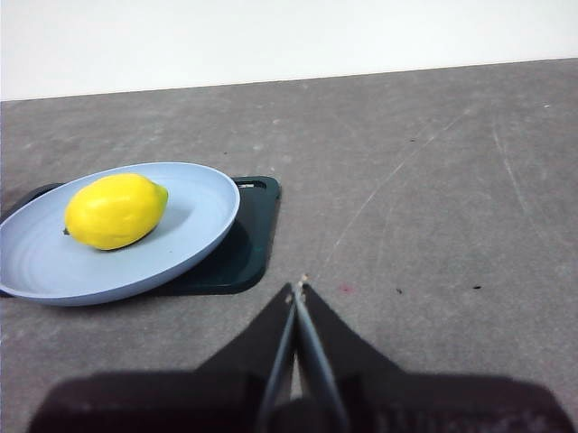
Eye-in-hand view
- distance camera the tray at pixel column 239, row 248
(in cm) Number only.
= 33.3
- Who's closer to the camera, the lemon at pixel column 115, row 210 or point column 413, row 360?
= point column 413, row 360
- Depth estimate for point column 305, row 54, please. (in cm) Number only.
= 70.8
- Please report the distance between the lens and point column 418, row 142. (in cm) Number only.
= 47.6
